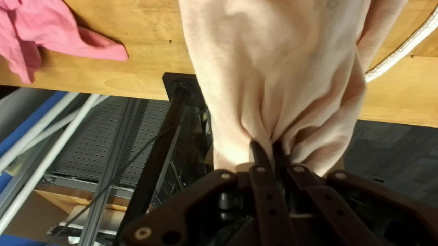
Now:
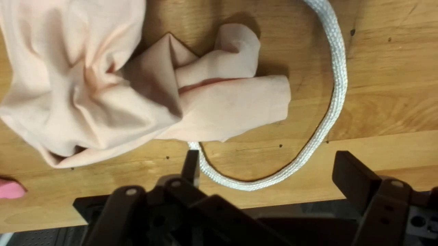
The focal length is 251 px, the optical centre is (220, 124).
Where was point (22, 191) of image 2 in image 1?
[126, 55]
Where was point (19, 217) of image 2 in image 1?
[116, 81]
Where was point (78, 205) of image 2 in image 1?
[166, 80]
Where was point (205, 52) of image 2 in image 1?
out of view
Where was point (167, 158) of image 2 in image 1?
hidden
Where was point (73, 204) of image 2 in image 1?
[161, 78]
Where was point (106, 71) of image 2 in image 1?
out of view
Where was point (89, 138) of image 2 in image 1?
out of view
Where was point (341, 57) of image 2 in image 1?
out of view
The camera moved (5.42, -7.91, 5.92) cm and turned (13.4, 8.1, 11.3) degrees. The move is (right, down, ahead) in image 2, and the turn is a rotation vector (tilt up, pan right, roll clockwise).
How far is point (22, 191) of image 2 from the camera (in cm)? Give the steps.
In image 1: (126, 55)
Lens distortion: small
With the camera's turn undone = (126, 55) rotated by (-13.4, -8.1, -11.3) degrees = (80, 136)
Parallax in x = 80 − 22 = 58 px
Pixels from centre = 80 − 220 = -140 px
Depth = (focal length × move right − pixels from centre × move ahead) ÷ parallax = (251 × 5.42 − (-140) × 5.92) ÷ 58 = (1360.42 − (-828.8)) ÷ 58 = 2189.22 ÷ 58 = 37.7 cm
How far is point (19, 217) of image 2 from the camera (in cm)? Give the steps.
In image 1: (116, 81)
Lens distortion: small
With the camera's turn undone = (116, 81) rotated by (-13.4, -8.1, -11.3) degrees = (71, 165)
Parallax in x = 71 − 19 = 52 px
Pixels from centre = 71 − 220 = -149 px
Depth = (focal length × move right − pixels from centre × move ahead) ÷ parallax = (251 × 5.42 − (-149) × 5.92) ÷ 52 = (1360.42 − (-882.08)) ÷ 52 = 2242.5 ÷ 52 = 43.1 cm
